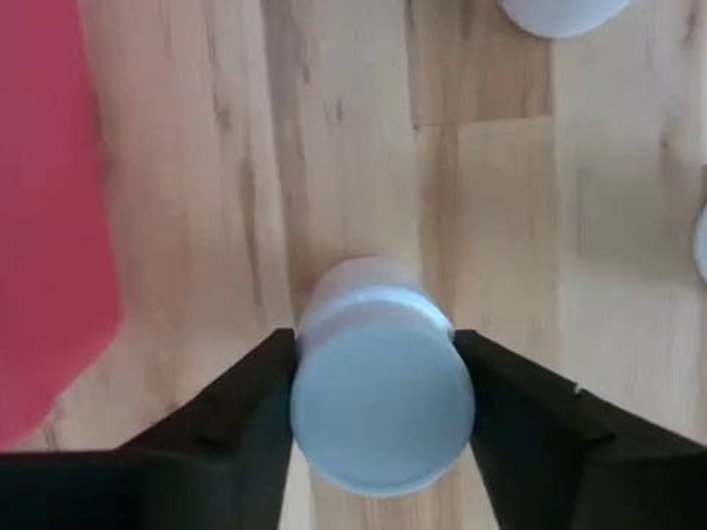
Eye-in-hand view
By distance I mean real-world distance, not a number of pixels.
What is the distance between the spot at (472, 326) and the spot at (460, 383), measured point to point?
about 2.9 inches
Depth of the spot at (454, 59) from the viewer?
about 5.9 inches
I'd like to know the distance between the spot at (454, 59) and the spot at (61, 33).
about 4.7 inches
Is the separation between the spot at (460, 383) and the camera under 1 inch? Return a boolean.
false
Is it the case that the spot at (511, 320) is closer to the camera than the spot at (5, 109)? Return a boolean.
false
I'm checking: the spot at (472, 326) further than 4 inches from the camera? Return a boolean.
true
